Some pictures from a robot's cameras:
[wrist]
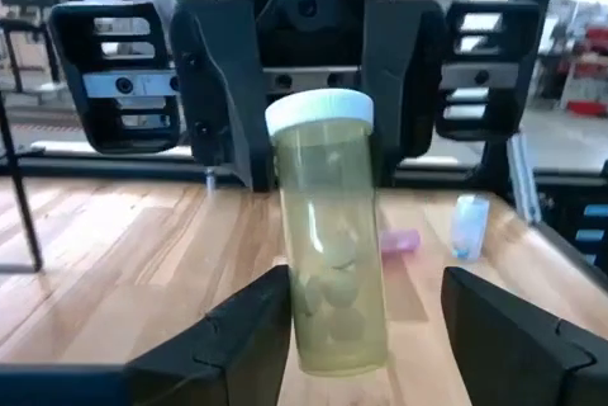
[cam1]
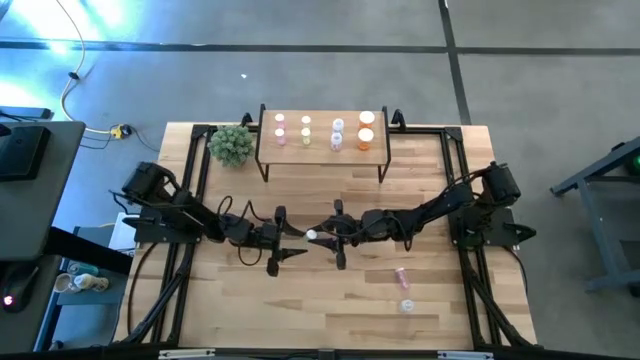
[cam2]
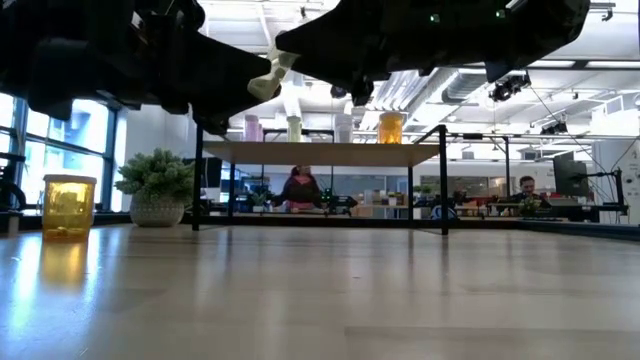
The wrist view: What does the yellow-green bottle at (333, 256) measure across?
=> 22 mm
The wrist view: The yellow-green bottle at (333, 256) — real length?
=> 66 mm
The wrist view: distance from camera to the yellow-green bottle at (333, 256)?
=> 95 mm
